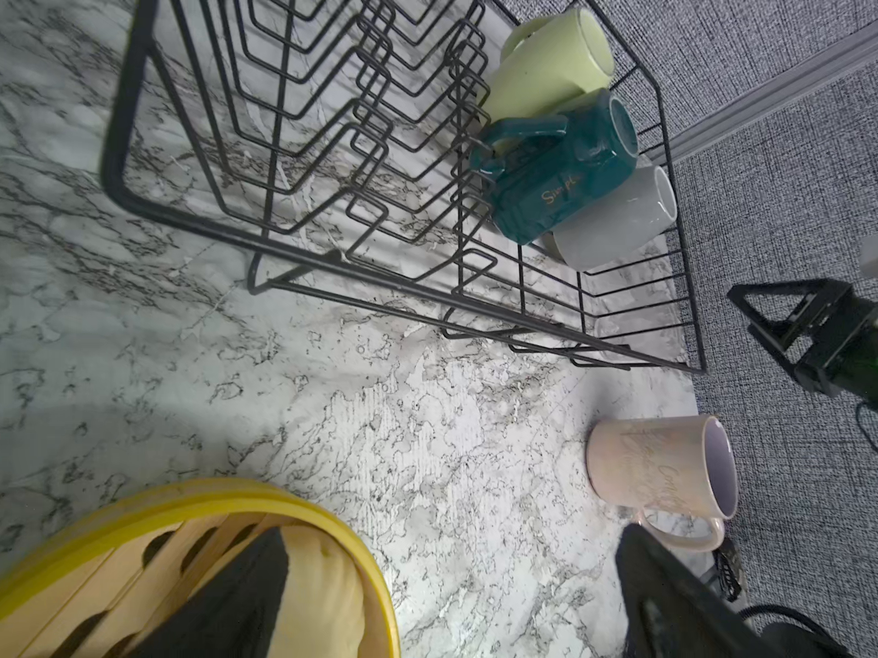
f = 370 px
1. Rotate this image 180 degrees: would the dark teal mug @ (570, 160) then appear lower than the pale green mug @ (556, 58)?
no
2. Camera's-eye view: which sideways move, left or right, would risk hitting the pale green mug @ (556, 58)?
right
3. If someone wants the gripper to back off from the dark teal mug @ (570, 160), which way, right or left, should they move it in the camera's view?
left
